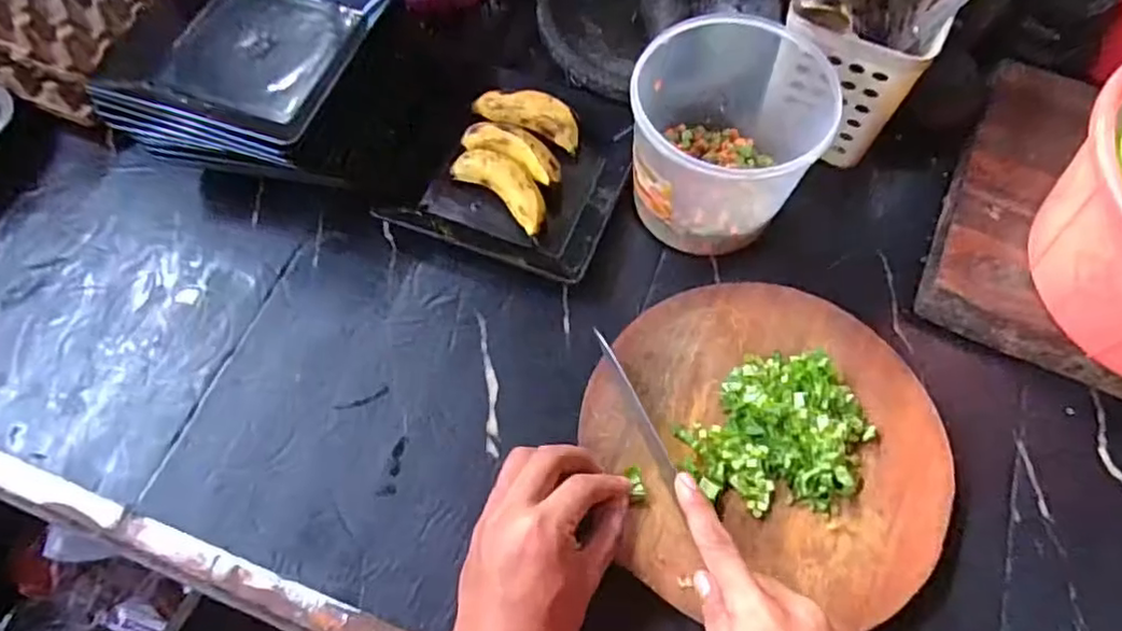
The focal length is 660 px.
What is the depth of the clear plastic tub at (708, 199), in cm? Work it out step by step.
Edges: (730, 13), (730, 252)
Physical size ≈ 19.6 cm
Apparent size = 252 − 13 = 239 px
Distance = focal length × physical size ÷ apparent size = 660 × 19.6 ÷ 239 = 54.1 cm
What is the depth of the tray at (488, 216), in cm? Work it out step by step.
Edges: (372, 207), (580, 281)
Physical size ≈ 20.0 cm
Apparent size = √((580 − 372)² + (281 − 207)²) = 221 px
Distance = focal length × physical size ÷ apparent size = 660 × 20.0 ÷ 221 = 59.7 cm
